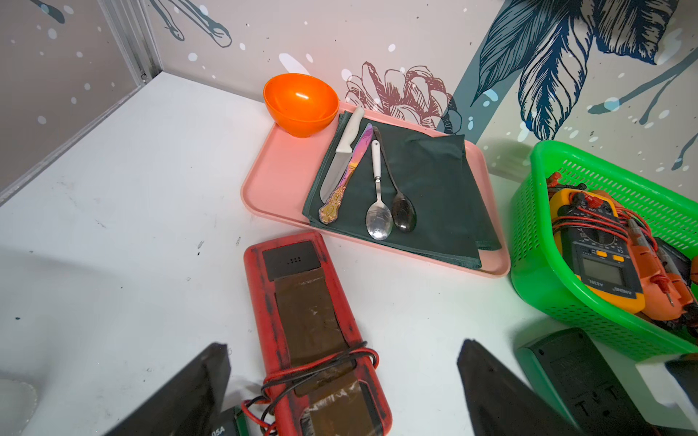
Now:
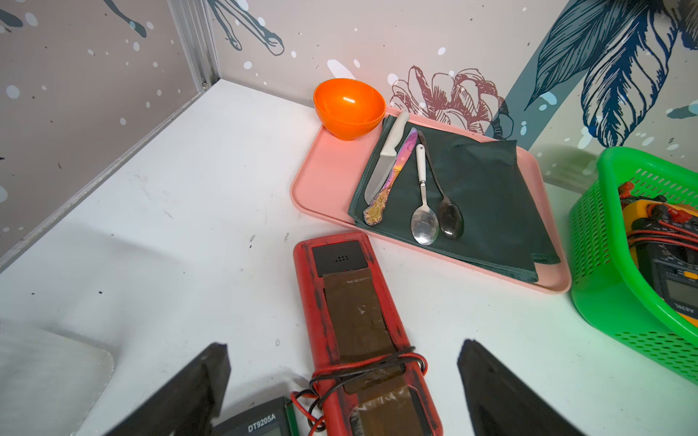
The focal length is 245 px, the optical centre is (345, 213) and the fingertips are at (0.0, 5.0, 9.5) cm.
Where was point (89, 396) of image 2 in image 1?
out of view
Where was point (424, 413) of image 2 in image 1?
[374, 405]
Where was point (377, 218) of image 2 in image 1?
[332, 216]
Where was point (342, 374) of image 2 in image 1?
[293, 377]
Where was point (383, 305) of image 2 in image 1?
[336, 303]
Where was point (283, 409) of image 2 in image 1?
[233, 420]
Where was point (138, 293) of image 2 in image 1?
[65, 315]
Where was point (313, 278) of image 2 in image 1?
[263, 283]
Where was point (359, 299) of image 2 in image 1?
[311, 300]
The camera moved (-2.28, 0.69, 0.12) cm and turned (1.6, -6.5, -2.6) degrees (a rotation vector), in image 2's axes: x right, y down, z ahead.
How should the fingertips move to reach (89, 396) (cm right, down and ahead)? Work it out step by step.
Same point in image 1: out of view, so can't triangulate
Depth ≈ 19.6 cm
Right of the camera ≈ -20.6 cm
Down from the camera ≈ 13.8 cm
Offset = (right, down, depth) - fingertips = (-20.6, 13.8, 19.6) - (0.0, 5.0, 9.5) = (-20.6, 8.8, 10.1) cm
Between the fingers? no
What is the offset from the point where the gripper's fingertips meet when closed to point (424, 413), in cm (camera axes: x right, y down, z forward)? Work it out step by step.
Same point in image 1: (374, 405)
Lens distortion: small
Without the rotation = (374, 405) rotated by (-1.6, 6.5, 2.6) degrees = (394, 422)
Disparity in x = 394 - 424 = -30 px
Pixels from centre = 394 - 345 = 49 px
Depth = (focal length × move right - pixels from centre × move ahead) / disparity = (245 × (-2.28) - 49 × 0.12) / (-30) = (-558.6 - 5.88) / (-30) = -564.48 / (-30) = 18.8 cm
Right of the camera ≈ 6.1 cm
Down from the camera ≈ 14.5 cm
Offset = (right, down, depth) - fingertips = (6.1, 14.5, 18.8) - (0.0, 5.0, 9.5) = (6.1, 9.5, 9.3) cm
Between the fingers? no
